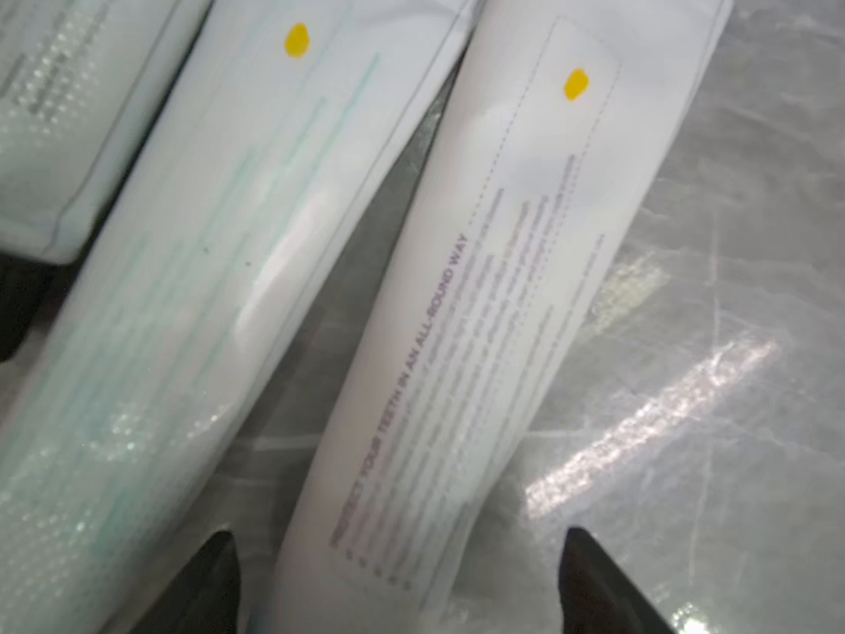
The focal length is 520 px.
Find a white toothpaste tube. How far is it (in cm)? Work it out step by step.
Position in the image: (600, 25)
Edge pixels: (380, 288), (559, 363)
Apparent size = √((559 - 380)² + (363 - 288)²) = 194 px
Real size ≈ 3.7 cm
Depth = focal length · real size / apparent size = 520 · 3.7 / 194 = 9.9 cm
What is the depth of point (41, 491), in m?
0.085
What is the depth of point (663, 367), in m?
0.112
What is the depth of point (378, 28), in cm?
9.7
